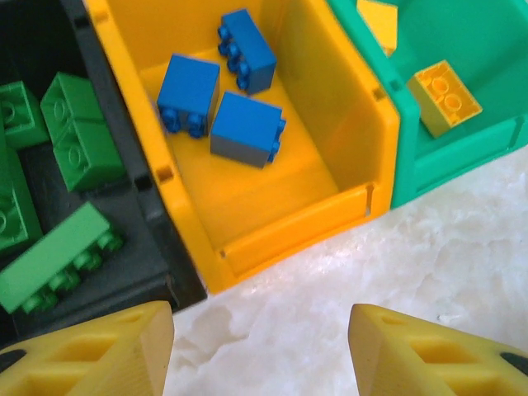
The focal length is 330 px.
Counting the blue lego at (248, 53) and the green lego at (44, 271), how many lie further left in the image than the green lego at (44, 271): none or one? none
Reading this photo right to left, which comes first, the blue lego at (248, 53) or the green lego at (44, 271)? the blue lego
Reading this image like a line of Arabic text, which would you reach first, the blue brick at (248, 127) or the yellow brick at (380, 16)? the yellow brick
